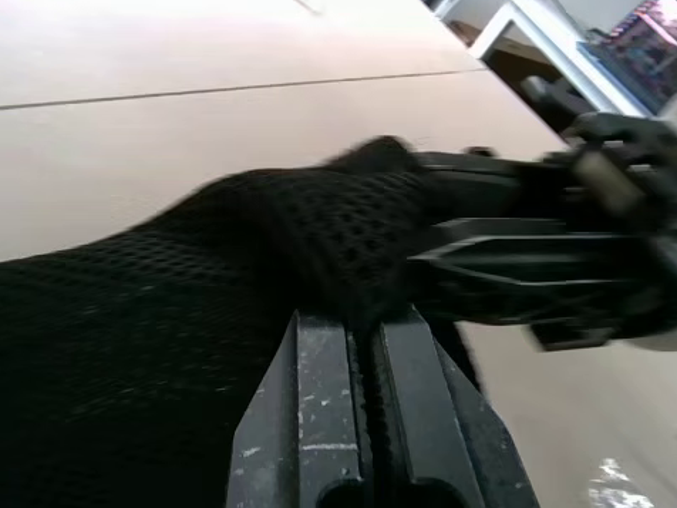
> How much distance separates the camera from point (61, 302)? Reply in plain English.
11 centimetres from the camera.
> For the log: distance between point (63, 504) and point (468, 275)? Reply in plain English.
About 9 centimetres, straight-line.
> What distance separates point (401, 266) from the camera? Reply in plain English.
Roughly 9 centimetres from the viewpoint.
